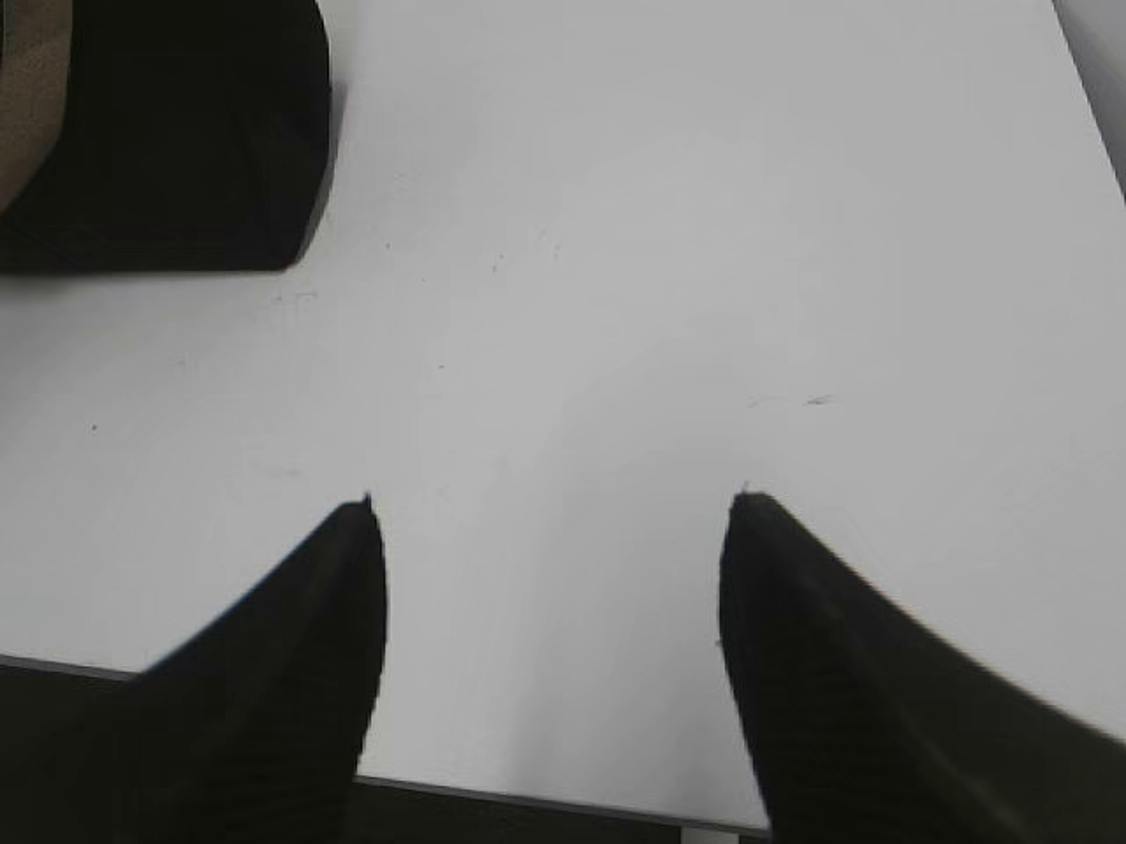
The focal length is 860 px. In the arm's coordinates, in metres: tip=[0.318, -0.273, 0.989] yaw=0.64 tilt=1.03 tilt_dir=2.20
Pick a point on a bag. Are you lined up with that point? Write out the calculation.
Bag: pixel (176, 141)
Going straight down, the gripper lands at: (544, 822)
Gap right in the picture ≈ -0.156 m
Gap up in the picture ≈ 0.253 m
Picture right, in the arm's axes = (cos(yaw), sin(yaw)) = (cos(0.64), sin(0.64)) = (0.802, 0.597)
Picture up, in the arm's axes = (-sin(yaw), cos(yaw)) = (-0.597, 0.802)
Move = gap right · picture right + gap up · picture up = -0.156 · (0.802, 0.597) + 0.253 · (-0.597, 0.802) = (-0.276, 0.110) m
New position = tip + move = (0.318, -0.273) + (-0.276, 0.110) = (0.042, -0.163) m
Length of the move = √((-0.276)² + 0.110²) = 0.297 m
Lined up (within 0.02 m)? 0.297 ≥ 0.02, so no
